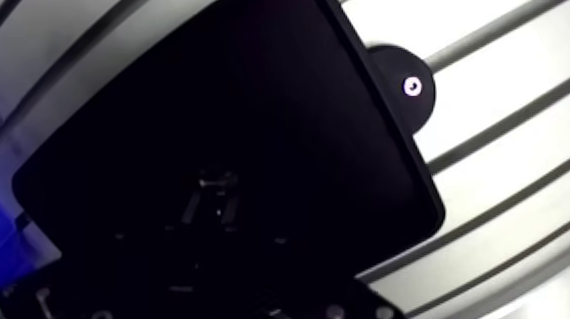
Which of the surface at (550, 200) or the surface at (332, 25) is the shorter distance from the camera?
the surface at (332, 25)

Less than 9 centimetres from the camera: is that where the surface at (505, 58) is?
no

Can you tell how far the surface at (402, 152) is from the camera? Don't use digits.
eighteen centimetres

From this vantage point, how far off is the surface at (453, 68)? Don't use digits.
seventeen centimetres

